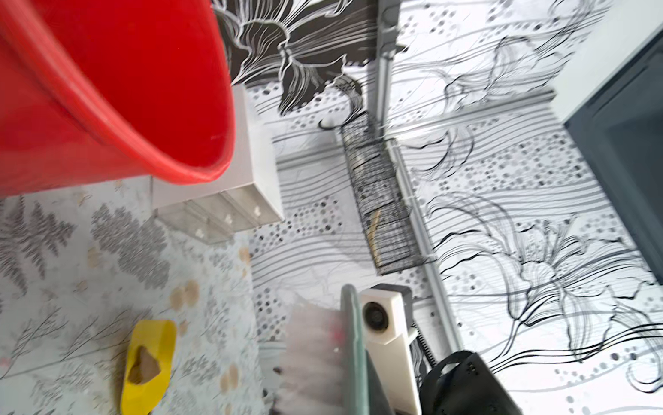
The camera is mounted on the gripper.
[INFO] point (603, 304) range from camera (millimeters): 713
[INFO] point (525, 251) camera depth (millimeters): 765
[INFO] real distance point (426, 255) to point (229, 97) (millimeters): 634
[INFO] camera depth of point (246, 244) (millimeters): 744
